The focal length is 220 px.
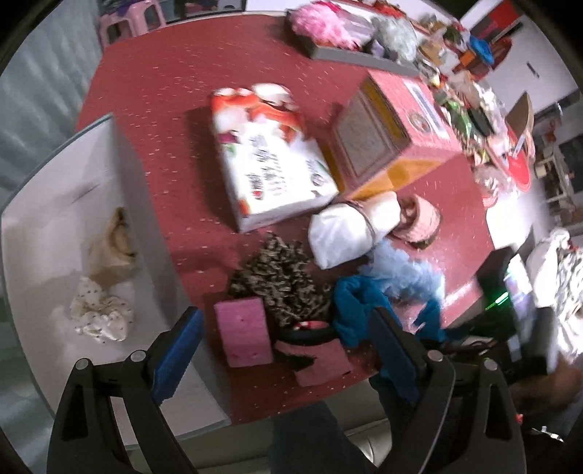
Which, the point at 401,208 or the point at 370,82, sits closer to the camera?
the point at 370,82

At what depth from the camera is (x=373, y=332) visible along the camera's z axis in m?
0.102

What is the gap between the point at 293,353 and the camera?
0.197 meters

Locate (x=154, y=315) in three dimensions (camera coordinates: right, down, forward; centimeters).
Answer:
(-14.1, 7.1, 20.6)

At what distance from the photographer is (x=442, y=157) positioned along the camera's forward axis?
148 mm

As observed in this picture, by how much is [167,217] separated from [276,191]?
0.131 metres

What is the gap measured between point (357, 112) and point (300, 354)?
0.227m

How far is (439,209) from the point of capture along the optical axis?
30.7cm

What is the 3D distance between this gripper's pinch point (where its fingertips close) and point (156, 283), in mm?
90

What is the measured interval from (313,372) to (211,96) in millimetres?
302

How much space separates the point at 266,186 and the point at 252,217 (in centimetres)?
2.9

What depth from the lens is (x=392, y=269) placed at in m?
0.222

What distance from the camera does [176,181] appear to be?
9.16 inches

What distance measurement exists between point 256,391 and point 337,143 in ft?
0.940

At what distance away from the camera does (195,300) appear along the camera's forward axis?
22.1 centimetres

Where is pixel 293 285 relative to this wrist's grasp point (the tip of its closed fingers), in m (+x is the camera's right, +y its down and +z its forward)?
(0.009, 0.001, 0.092)

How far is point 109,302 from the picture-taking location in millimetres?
178

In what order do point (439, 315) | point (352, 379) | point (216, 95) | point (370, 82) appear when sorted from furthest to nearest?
point (352, 379) → point (439, 315) → point (216, 95) → point (370, 82)

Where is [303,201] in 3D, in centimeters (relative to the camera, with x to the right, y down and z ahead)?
(1.7, -4.2, 19.5)

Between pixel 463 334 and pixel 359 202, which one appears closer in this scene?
pixel 463 334

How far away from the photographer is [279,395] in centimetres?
22.3

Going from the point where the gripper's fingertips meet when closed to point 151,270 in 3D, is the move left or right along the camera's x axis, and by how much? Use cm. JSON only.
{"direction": "left", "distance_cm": 9.4}

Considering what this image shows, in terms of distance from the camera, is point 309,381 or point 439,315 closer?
point 309,381

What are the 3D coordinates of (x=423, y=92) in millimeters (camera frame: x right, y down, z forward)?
(126, -143, 137)

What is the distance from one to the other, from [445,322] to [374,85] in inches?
13.59

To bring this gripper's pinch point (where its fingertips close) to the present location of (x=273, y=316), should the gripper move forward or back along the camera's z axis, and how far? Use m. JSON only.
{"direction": "forward", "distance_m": 0.094}

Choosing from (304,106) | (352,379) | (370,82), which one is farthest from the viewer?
(304,106)
